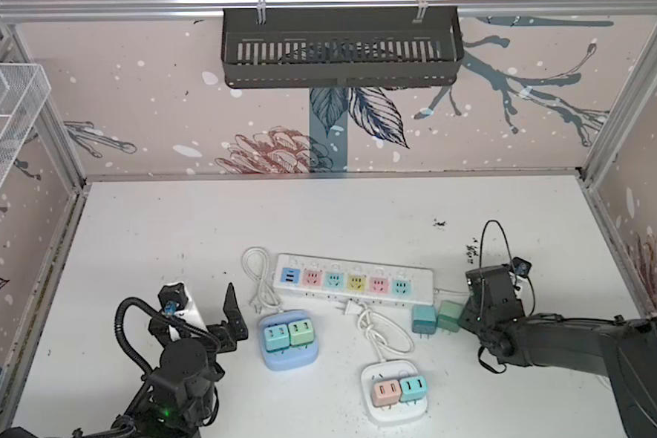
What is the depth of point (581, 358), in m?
0.595
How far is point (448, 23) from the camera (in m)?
0.946
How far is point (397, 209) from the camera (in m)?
1.184
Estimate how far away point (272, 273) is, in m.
1.041
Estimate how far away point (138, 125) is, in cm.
118.1
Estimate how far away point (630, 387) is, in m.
0.497
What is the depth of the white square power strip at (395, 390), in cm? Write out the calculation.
Opposite edges: (395, 357), (395, 423)
Real size: about 10.6 cm
Size in the image = 423 - 357 = 66 px
Focal length: about 540 px
Depth = focal length * real size / size in the image = 540 * 10.6 / 66 = 86.7 cm
